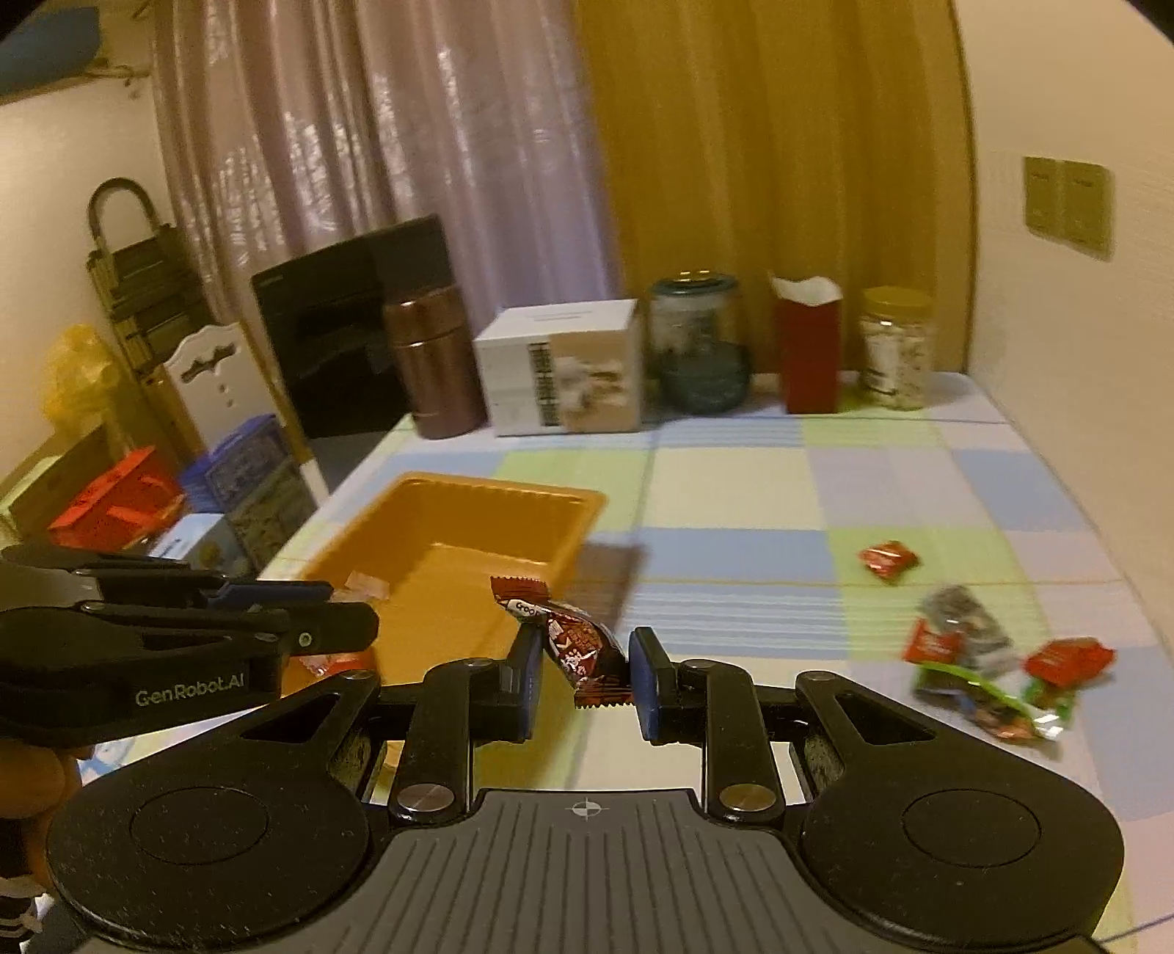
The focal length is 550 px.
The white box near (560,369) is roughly 19.7 centimeters across.
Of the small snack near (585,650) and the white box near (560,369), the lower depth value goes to the small snack.
